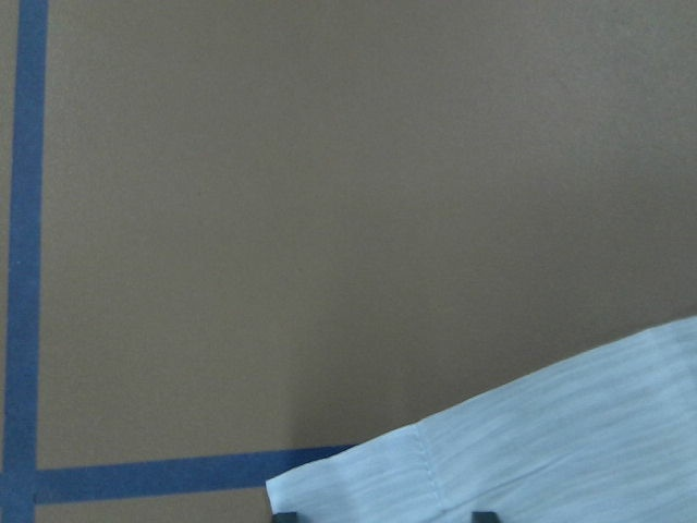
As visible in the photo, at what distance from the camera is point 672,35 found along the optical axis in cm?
18.6

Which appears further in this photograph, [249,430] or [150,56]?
[150,56]

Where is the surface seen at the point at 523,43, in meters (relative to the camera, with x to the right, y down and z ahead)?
(0.064, -0.080, 0.184)

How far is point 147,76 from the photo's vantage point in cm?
17.8

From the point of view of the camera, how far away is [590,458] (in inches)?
6.12

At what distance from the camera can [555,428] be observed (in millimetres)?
157

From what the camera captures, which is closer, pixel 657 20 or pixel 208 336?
pixel 208 336

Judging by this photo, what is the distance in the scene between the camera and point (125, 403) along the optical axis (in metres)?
0.158

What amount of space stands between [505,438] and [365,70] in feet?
0.434

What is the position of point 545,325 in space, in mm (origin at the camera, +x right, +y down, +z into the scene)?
(64, 20, 166)

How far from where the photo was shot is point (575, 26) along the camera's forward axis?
0.609 feet

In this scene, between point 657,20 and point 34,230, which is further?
point 657,20

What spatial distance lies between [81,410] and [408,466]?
0.103 m

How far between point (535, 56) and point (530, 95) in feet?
0.051

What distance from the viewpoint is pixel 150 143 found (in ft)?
0.568

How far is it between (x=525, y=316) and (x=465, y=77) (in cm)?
8.7

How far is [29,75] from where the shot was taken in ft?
0.579

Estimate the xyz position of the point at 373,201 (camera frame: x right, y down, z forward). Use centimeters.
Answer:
(0.8, -2.1, 17.2)

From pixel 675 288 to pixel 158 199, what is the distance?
0.176 metres

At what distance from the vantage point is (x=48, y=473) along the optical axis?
153 millimetres

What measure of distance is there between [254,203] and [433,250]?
0.062m
